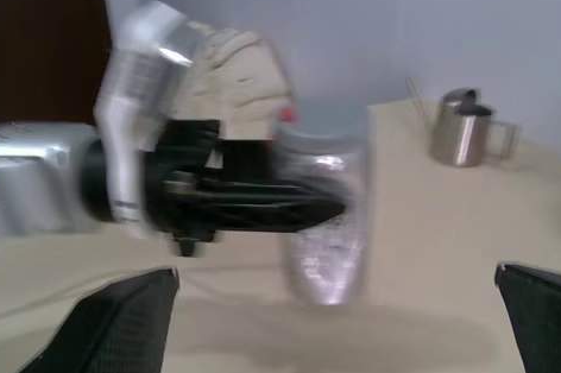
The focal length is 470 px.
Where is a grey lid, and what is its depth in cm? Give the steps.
Position in the image: (342, 132)
Edge pixels: (277, 127), (369, 127)
Size in the image = 369 - 277 = 92 px
Physical size: about 4.6 cm
Distance = focal length * physical size / size in the image = 470 * 4.6 / 92 = 23.5 cm
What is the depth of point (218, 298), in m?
0.367
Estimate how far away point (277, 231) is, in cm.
23.3
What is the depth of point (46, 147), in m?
0.227
